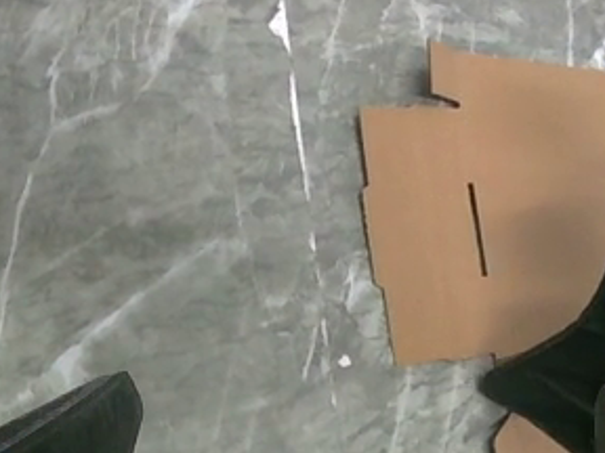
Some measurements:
(1) What's the depth to pixel (x=13, y=22)? Tell me briefly.
Solution: In camera coordinates, pixel (x=13, y=22) has a depth of 0.34 metres.
(2) Judging from the image, how far is pixel (x=169, y=68) from pixel (x=129, y=120)? Tell me briefly.
Solution: The distance of pixel (x=169, y=68) from pixel (x=129, y=120) is about 0.03 metres.
(3) Relative to the camera, is pixel (x=129, y=120) farther off than pixel (x=414, y=137)? Write 1 for yes and 0 for no.
Solution: 0
